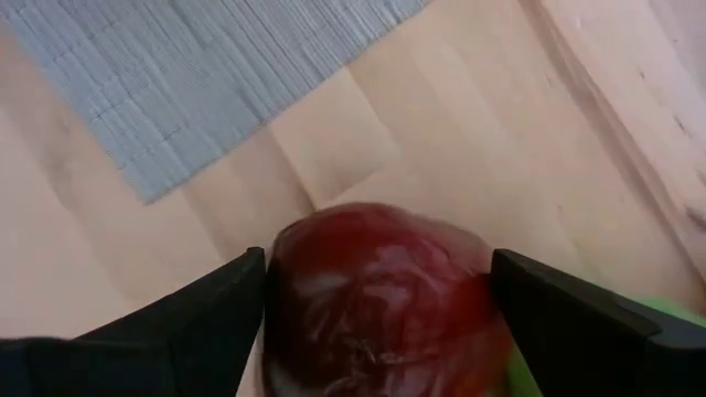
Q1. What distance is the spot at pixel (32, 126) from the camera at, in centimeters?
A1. About 15.0 cm.

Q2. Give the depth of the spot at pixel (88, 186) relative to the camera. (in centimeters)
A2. About 15.1 cm.

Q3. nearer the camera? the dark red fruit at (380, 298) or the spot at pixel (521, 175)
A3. The dark red fruit at (380, 298).

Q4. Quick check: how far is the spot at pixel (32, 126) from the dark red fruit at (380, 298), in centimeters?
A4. About 16.5 cm.

